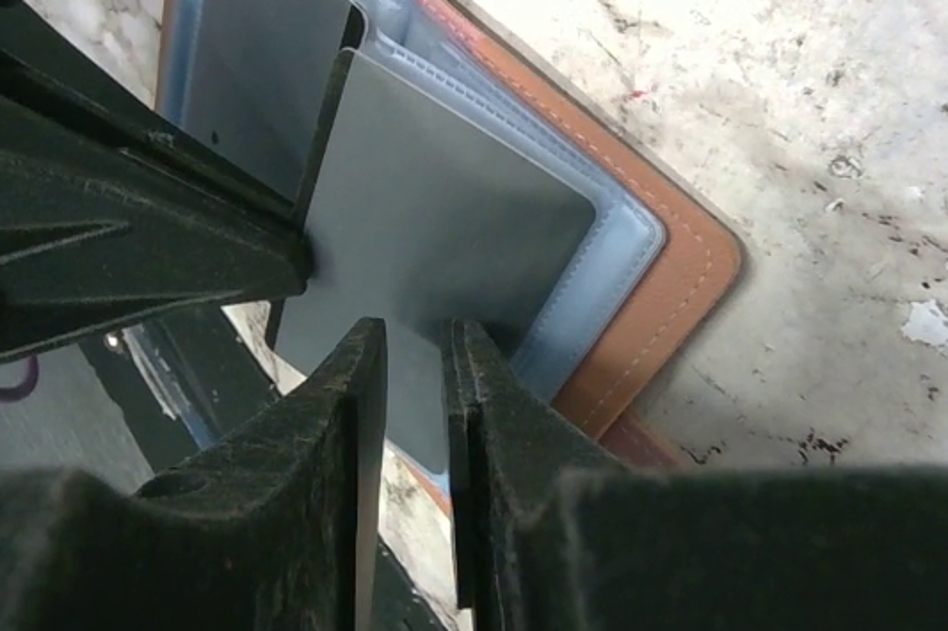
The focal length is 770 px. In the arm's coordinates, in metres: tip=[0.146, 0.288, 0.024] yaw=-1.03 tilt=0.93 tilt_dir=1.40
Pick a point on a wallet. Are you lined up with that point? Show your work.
Wallet: pixel (482, 207)
Going straight down, the gripper lands at: (433, 326)
Gap right in the image ≈ 0.012 m
Gap up in the image ≈ 0.027 m
Image right, in the arm's axes = (cos(yaw), sin(yaw)) = (cos(-1.03), sin(-1.03)) = (0.515, -0.857)
Image up, in the arm's axes = (-sin(yaw), cos(yaw)) = (0.857, 0.515)
Move = gap right · image right + gap up · image up = 0.012 · (0.515, -0.857) + 0.027 · (0.857, 0.515) = (0.029, 0.004) m
New position = tip + move = (0.146, 0.288) + (0.029, 0.004) = (0.175, 0.292) m
Length of the move = √(0.029² + 0.004²) = 0.029 m
Lined up (within 0.02 m)? 0.029 ≥ 0.02, so no
